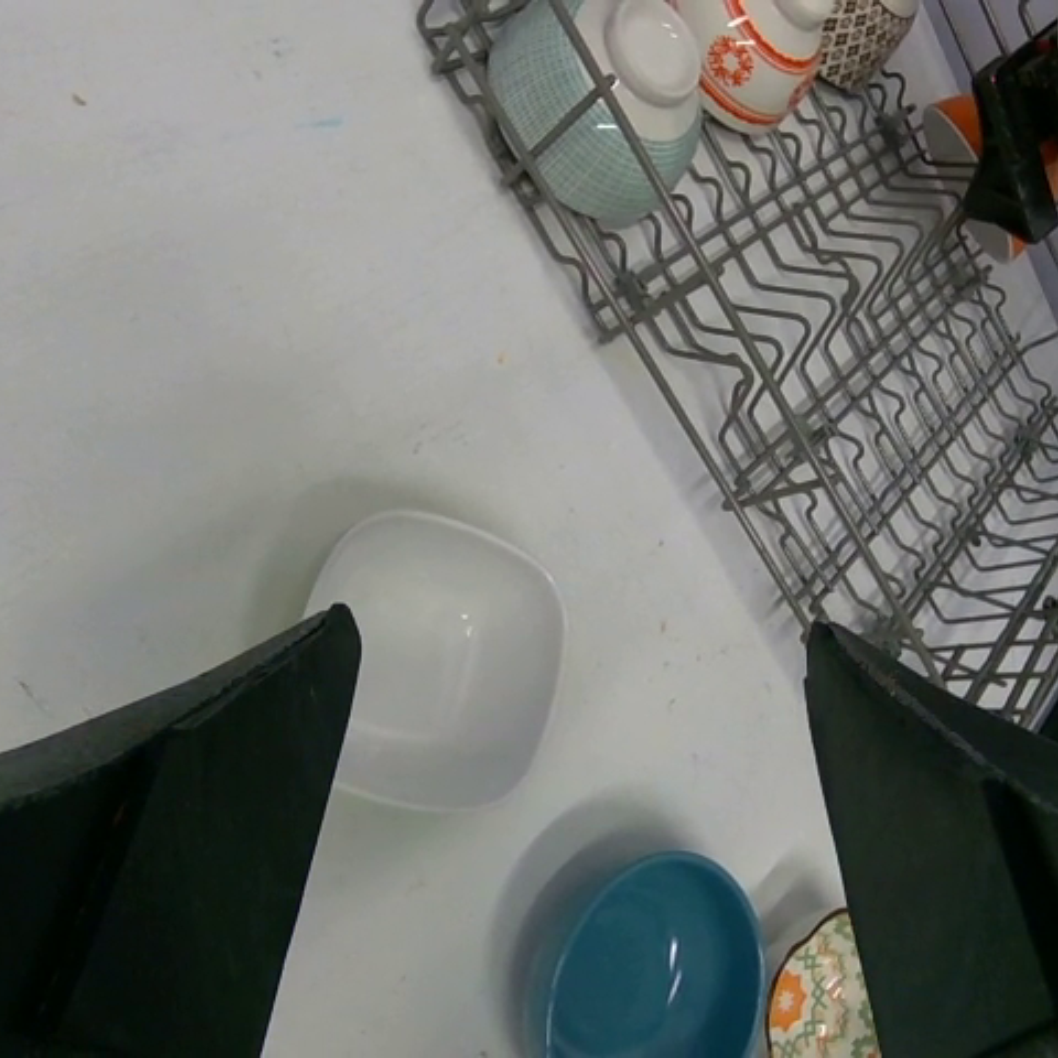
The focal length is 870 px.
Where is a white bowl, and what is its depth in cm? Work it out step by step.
Pixel: (457, 616)
Edge pixels: (406, 806), (454, 521)
Span in pixels = √((454 − 406)² + (806 − 521)²) = 289 px
Actual span ≈ 11.3 cm
Distance from the camera = focal length × actual span / span in pixels = 870 × 11.3 / 289 = 34.0 cm
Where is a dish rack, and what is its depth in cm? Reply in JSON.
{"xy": [933, 430], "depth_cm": 57.8}
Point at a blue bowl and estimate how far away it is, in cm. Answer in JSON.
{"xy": [653, 970], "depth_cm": 39.5}
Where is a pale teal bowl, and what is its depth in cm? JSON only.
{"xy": [640, 38], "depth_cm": 37.7}
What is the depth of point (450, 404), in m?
0.375
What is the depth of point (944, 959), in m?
0.087
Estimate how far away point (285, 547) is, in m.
0.327
